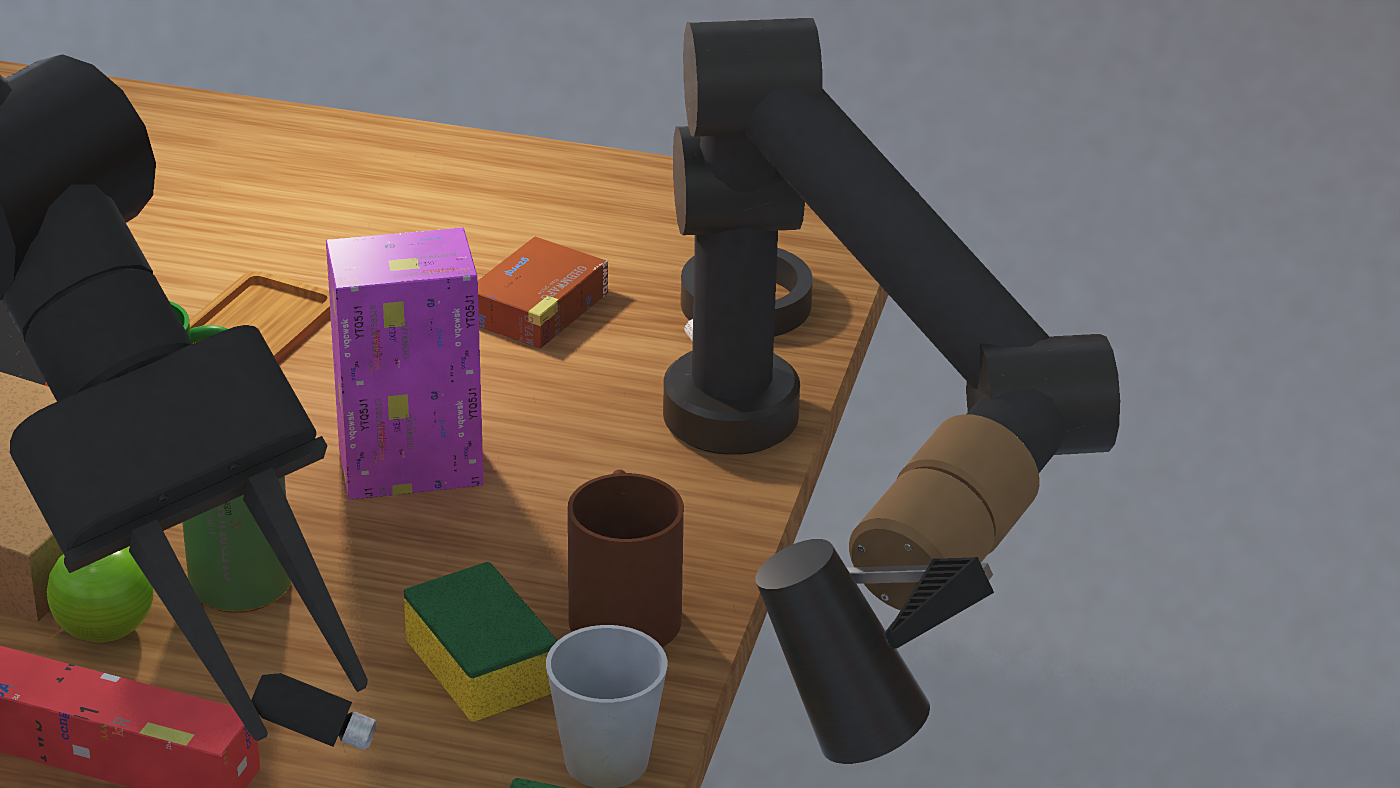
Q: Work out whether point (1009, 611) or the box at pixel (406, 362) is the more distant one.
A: point (1009, 611)
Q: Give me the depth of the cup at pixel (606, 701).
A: 1.63 m
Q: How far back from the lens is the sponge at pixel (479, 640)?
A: 1.73 m
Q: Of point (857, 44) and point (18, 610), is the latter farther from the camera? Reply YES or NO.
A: NO
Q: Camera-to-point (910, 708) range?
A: 1.58 m
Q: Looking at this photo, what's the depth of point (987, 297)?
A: 1.73 m
